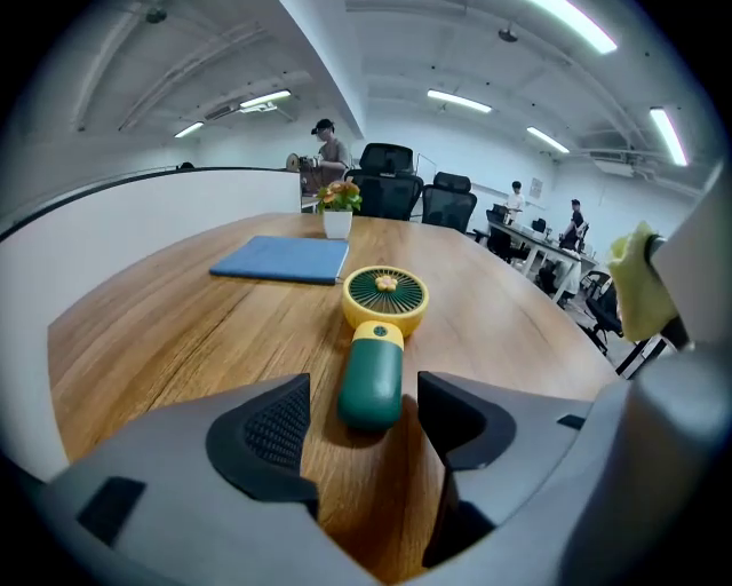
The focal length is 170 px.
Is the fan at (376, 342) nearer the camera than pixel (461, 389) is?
No.

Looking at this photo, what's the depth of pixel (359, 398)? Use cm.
8.3cm.

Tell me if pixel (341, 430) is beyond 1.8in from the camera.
Yes.

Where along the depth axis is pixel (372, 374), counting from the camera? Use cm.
9.4cm.

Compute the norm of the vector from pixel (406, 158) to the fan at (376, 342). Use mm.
1224mm.

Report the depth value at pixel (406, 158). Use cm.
92.8cm.

